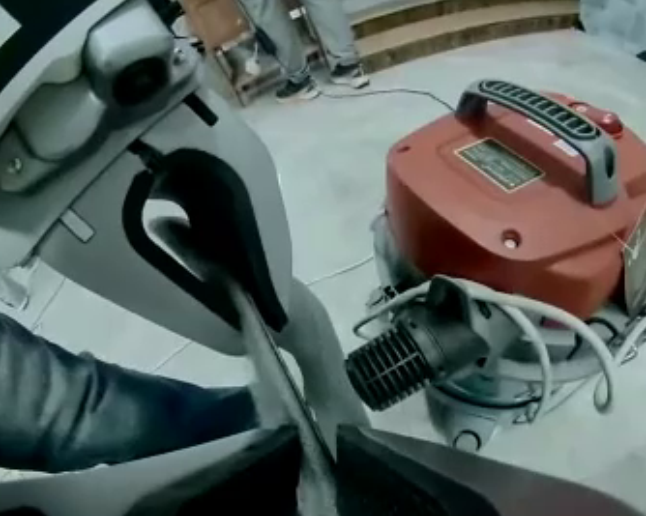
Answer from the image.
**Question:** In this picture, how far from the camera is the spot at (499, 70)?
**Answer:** around 108.6 cm

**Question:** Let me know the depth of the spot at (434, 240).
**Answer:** around 19.8 cm

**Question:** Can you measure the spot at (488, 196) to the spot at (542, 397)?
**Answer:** around 16.5 cm

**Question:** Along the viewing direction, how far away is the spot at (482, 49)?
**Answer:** around 125.1 cm

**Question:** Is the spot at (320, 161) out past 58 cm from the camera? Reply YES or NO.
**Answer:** YES

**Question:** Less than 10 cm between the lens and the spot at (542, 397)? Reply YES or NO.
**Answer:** NO

